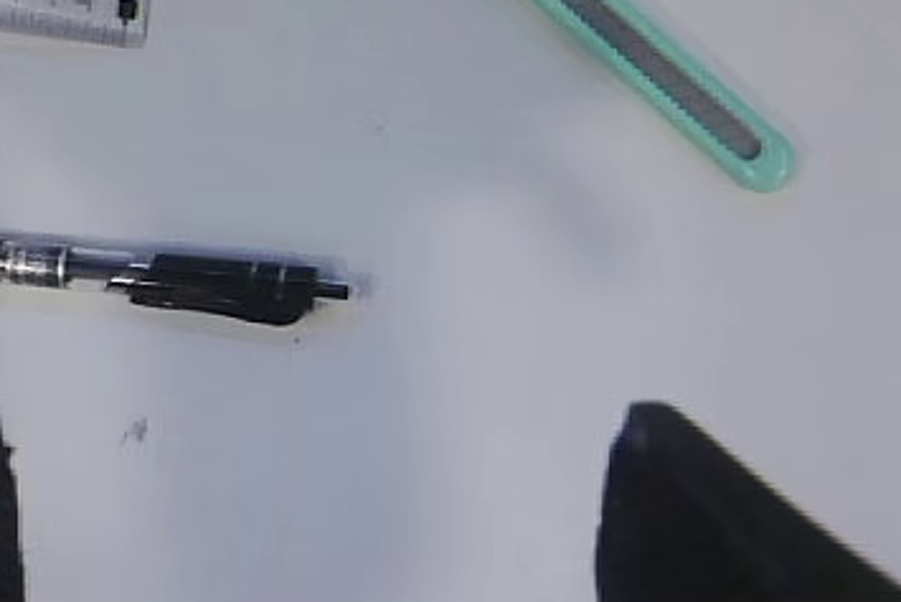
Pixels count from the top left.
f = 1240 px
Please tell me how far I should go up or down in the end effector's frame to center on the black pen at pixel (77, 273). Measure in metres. 0.083 down
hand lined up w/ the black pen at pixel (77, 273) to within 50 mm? No
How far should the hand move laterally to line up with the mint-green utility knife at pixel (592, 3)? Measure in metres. 0.077 to the right
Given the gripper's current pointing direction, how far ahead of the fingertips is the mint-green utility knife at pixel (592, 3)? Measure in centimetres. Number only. 20.0
